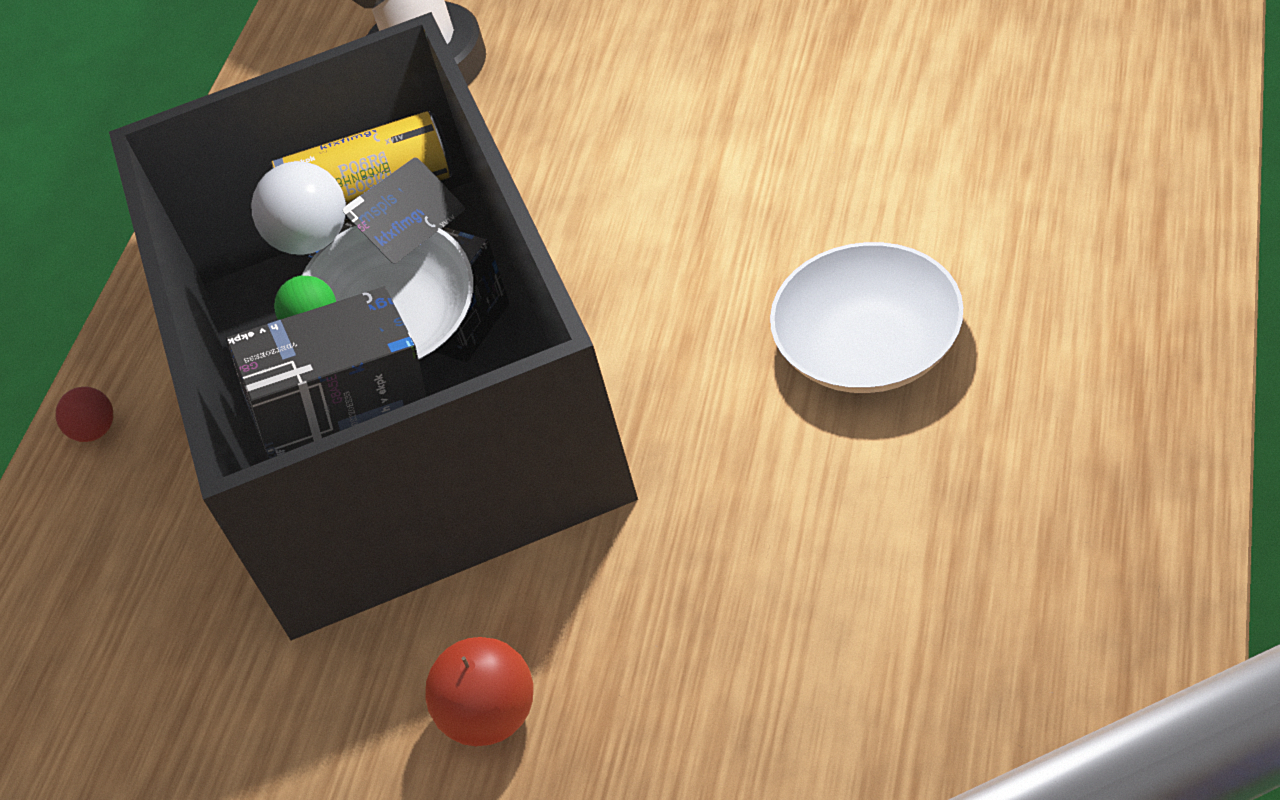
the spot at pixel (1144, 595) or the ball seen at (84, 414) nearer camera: The spot at pixel (1144, 595)
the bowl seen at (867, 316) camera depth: 4 feet
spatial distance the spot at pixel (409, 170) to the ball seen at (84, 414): 1 foot
